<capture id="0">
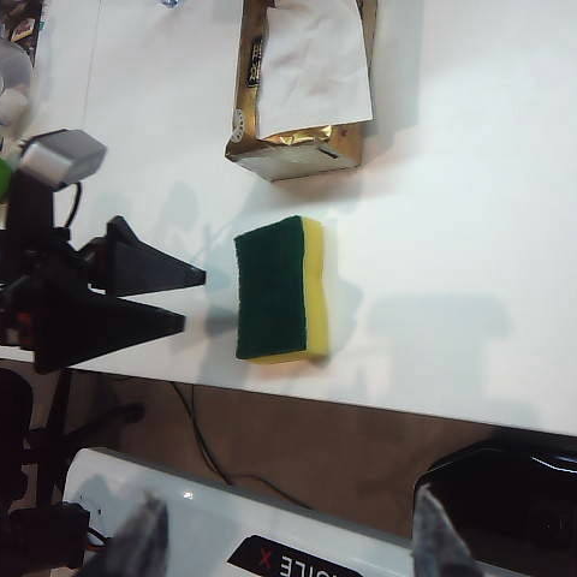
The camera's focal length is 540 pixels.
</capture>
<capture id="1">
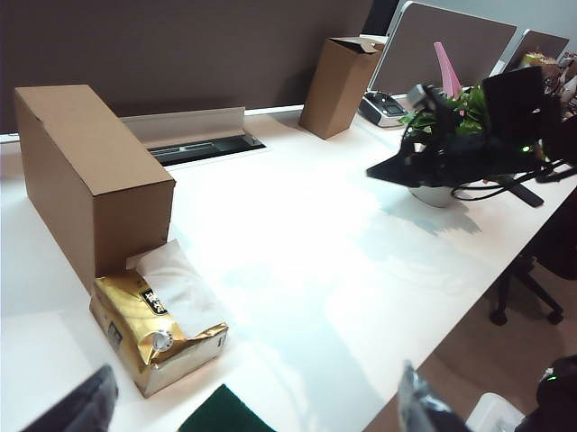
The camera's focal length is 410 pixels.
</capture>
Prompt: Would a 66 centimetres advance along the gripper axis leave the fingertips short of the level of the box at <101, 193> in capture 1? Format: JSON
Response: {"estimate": false}

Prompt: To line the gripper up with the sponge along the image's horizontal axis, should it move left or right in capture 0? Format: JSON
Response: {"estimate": "left"}

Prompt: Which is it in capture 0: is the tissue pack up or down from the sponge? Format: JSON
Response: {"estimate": "up"}

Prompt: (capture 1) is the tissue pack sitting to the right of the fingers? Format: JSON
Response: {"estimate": false}

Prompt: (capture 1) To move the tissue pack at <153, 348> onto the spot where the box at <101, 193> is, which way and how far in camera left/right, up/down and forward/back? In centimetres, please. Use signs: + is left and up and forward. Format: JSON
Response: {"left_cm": 4.8, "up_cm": 16.0, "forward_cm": -1.3}

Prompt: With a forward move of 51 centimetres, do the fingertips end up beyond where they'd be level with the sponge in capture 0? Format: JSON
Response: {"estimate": true}

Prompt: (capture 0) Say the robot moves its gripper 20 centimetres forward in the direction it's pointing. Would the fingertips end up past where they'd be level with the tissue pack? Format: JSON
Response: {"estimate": false}

